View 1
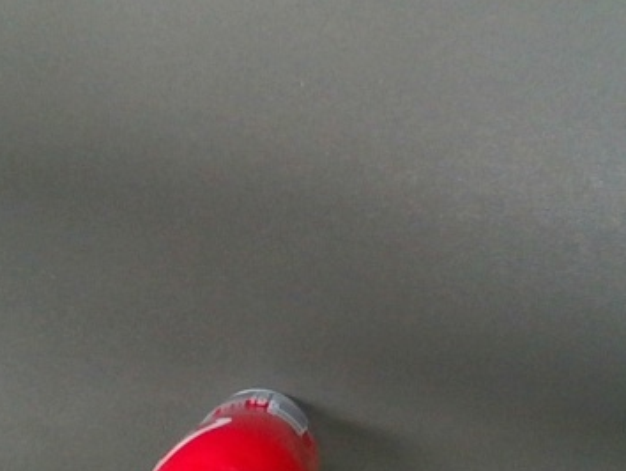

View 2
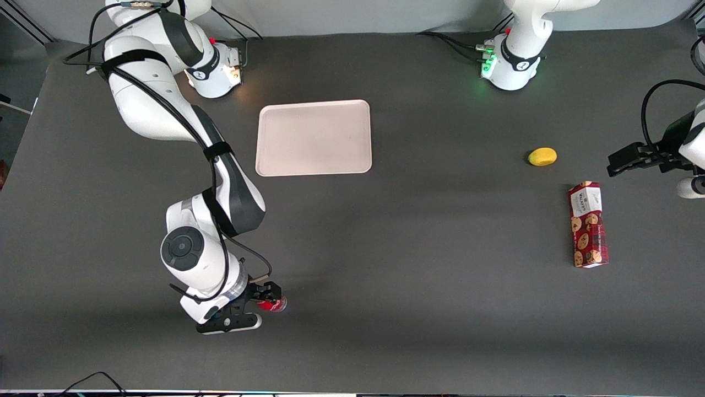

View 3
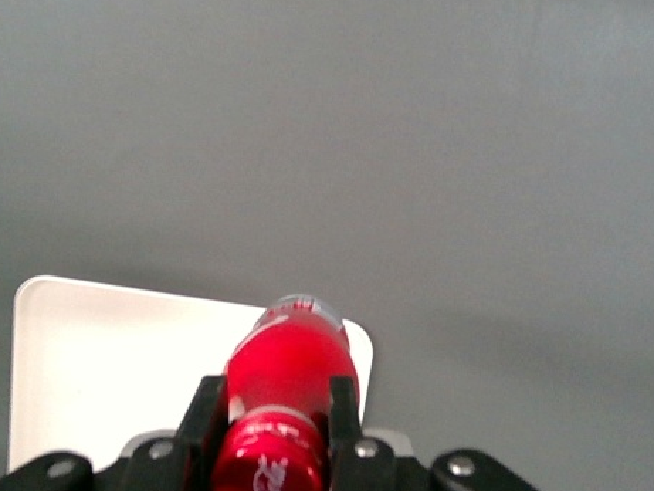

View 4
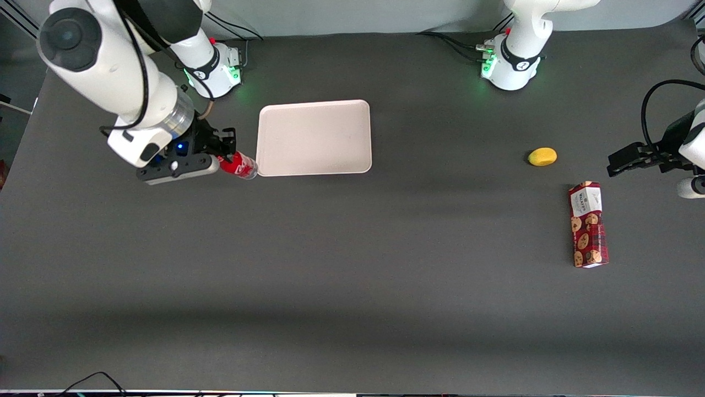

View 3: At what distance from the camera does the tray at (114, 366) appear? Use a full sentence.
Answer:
Judging by eye, the tray at (114, 366) is 23.1 in from the camera.
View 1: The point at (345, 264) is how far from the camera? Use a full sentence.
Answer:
In camera coordinates, the point at (345, 264) has a depth of 12.2 in.
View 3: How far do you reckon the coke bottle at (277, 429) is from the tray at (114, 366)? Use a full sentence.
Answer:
Measured in 3D, the distance from the coke bottle at (277, 429) to the tray at (114, 366) is 20.3 in.
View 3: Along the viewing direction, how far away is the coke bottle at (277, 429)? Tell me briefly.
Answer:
The depth of the coke bottle at (277, 429) is 5.1 in.
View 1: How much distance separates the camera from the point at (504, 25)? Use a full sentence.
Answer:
Seen from the camera, the point at (504, 25) lies at a depth of 12.7 in.
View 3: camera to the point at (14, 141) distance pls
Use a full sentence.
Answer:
Seen from the camera, the point at (14, 141) lies at a depth of 20.7 in.
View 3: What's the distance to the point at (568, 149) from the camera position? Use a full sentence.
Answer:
Relative to the camera, the point at (568, 149) sits at a depth of 20.5 in.
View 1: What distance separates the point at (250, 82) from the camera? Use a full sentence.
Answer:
The point at (250, 82) lies at roughly 12.5 in from the camera.
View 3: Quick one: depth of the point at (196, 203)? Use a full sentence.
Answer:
The z-distance from the camera to the point at (196, 203) is 21.2 in.
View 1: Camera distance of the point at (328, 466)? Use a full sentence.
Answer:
The point at (328, 466) appears at a camera distance of 11.8 in.
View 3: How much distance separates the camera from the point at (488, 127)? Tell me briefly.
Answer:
The point at (488, 127) is at a depth of 20.3 in.
